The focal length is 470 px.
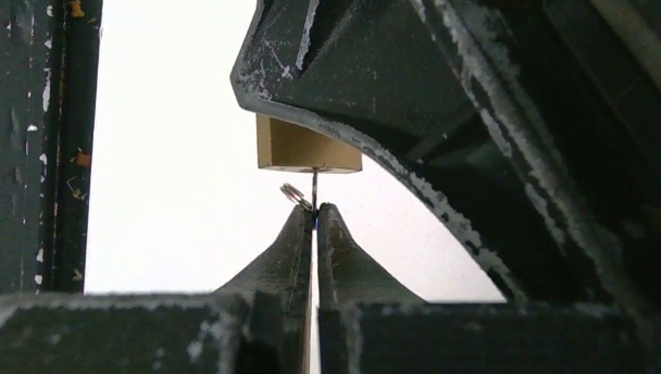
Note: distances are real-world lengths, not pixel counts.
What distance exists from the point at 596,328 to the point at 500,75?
0.03 meters

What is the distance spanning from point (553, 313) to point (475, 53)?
0.092 ft

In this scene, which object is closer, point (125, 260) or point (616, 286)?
point (616, 286)

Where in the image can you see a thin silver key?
[314, 188]

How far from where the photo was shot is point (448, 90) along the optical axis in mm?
71

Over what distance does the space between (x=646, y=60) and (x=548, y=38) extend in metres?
0.01

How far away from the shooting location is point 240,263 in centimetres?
29.2

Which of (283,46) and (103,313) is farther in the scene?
(283,46)

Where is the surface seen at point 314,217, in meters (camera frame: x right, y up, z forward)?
(-0.005, -0.008, 0.130)

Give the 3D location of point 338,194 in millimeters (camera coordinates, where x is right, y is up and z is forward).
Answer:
(5, -4, 307)

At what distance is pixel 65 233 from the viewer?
26.2cm

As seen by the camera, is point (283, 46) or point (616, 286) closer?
point (616, 286)

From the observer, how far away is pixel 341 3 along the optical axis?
0.09m

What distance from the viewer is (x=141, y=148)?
0.875 ft

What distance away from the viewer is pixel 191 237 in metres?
0.28

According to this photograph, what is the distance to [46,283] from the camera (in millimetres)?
259

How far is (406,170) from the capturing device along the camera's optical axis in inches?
2.63

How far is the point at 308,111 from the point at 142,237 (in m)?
0.21
